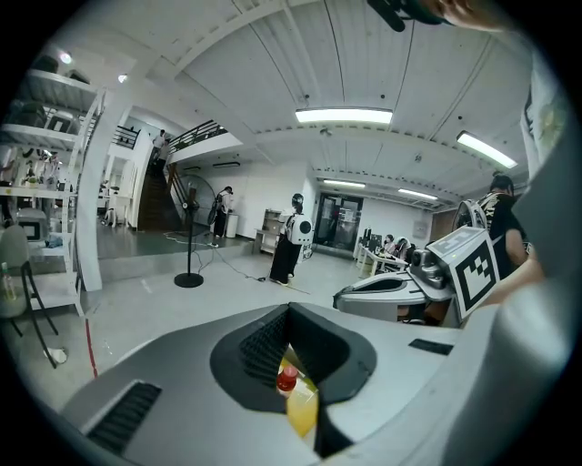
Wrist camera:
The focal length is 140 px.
Depth to the spot at pixel (268,207), please. Answer in m. Roughly is fine.
=> 4.0 m.
In this photo, does the spot at pixel (357,167) lie less than 2.1 m from the point the shot was taken from? Answer yes or no.
=> No.
Work out whether the spot at pixel (222,258) or the spot at pixel (308,123) is the more distant one.
=> The spot at pixel (222,258).
I need to know which is nearer the camera, the spot at pixel (210,308) or the spot at pixel (252,158).
=> The spot at pixel (210,308).
